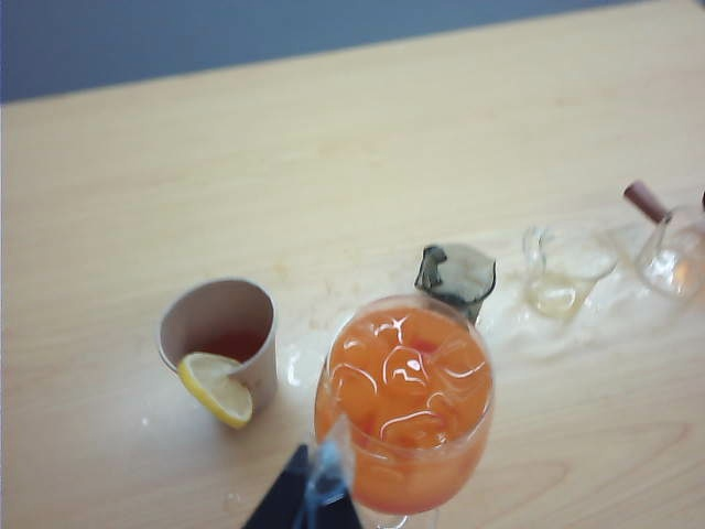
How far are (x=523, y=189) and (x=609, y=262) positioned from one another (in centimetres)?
11.6

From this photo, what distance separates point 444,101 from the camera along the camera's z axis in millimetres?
623

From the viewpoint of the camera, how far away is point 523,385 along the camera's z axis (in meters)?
0.398

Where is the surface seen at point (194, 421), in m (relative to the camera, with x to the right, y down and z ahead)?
(-0.126, 0.117, 0.379)

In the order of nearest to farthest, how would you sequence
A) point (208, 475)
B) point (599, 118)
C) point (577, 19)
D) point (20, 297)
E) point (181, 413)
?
point (208, 475) < point (181, 413) < point (20, 297) < point (599, 118) < point (577, 19)

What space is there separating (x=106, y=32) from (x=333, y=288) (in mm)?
426

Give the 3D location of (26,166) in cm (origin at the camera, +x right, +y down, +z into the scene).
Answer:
(-36.4, -10.7, 54.6)

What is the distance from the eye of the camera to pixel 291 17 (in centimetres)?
64.1

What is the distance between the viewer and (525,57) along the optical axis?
682 mm

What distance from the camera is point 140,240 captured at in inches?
19.08

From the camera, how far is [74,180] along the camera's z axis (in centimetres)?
53.4

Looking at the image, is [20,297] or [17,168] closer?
[20,297]

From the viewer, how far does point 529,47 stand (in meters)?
0.697

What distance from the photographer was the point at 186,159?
555 mm

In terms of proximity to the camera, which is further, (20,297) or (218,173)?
(218,173)

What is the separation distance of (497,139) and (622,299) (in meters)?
0.233

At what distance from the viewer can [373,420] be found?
0.182 m

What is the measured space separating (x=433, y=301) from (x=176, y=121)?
39.4cm

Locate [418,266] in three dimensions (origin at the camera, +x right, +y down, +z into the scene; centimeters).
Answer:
(5.3, 0.0, 46.9)

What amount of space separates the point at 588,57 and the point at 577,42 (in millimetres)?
39

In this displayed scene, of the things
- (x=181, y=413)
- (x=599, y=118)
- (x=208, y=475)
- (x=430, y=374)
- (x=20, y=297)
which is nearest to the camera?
(x=430, y=374)

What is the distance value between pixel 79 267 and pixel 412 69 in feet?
1.520

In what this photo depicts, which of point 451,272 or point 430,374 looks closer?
point 430,374
